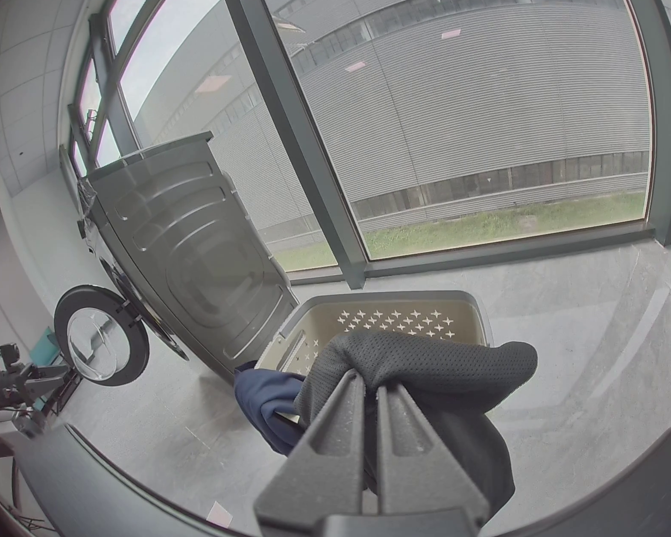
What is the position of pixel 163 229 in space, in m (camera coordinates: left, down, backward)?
(0.428, -0.088, -0.474)

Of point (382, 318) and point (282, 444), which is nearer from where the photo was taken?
point (282, 444)

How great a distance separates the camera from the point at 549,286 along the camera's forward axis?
1.881ft

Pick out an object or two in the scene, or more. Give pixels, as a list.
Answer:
- black garment [434,361]

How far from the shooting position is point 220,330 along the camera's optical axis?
586mm

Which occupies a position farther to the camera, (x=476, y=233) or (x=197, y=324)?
(x=476, y=233)

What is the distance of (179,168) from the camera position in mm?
504

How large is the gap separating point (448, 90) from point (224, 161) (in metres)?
1.13

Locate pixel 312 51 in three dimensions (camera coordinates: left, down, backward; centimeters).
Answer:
(11.6, -82.5, -62.5)

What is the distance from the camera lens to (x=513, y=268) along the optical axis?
0.72 m

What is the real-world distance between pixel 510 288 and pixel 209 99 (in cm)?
161.4

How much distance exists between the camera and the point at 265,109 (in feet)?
2.70

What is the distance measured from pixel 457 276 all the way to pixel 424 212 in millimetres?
311

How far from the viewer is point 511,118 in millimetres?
518

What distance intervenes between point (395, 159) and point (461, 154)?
256 millimetres

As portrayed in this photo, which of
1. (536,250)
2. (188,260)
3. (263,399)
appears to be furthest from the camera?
(536,250)

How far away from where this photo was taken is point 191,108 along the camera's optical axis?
93.9 centimetres

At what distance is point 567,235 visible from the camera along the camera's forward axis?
62.7 centimetres
